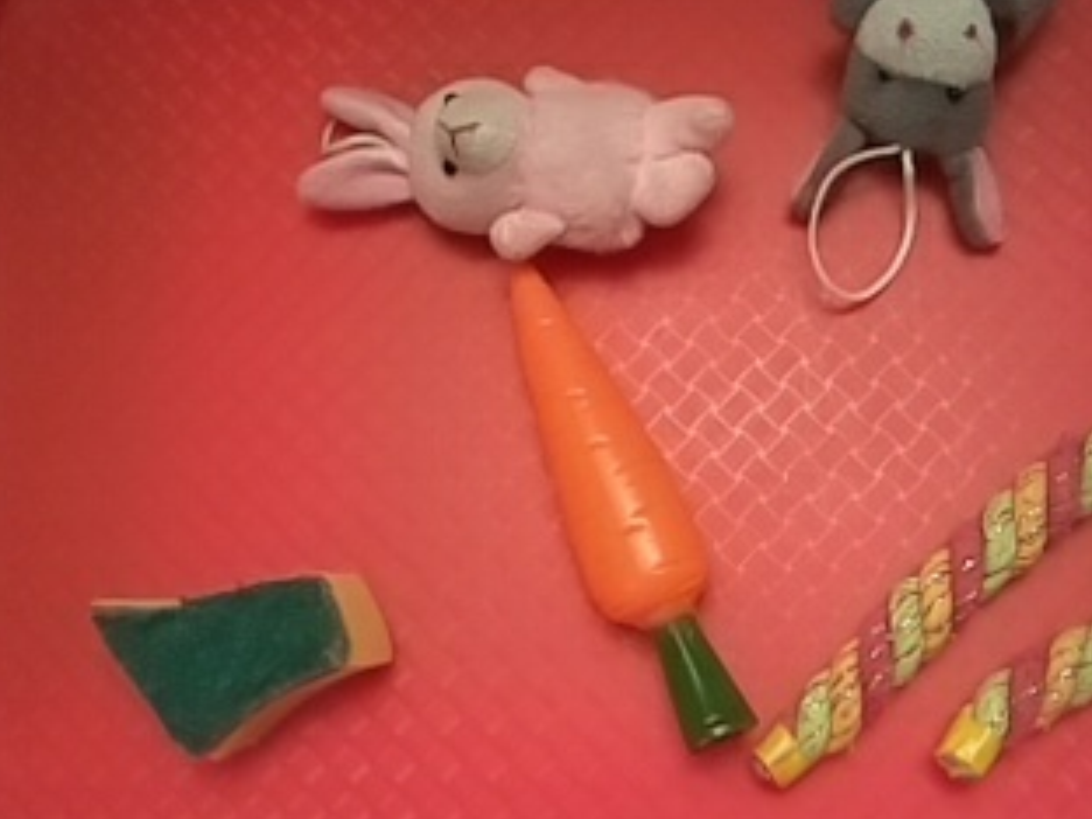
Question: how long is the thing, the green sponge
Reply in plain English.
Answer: Lengthwise, the green sponge comes in at around 6.2 cm.

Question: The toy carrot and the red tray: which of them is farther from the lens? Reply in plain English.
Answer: Of the toy carrot and the red tray, the one with the larger depth is the red tray.

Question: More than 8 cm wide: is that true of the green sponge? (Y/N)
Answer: N

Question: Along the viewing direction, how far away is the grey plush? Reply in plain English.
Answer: The grey plush has a depth from the camera of 27.2 cm.

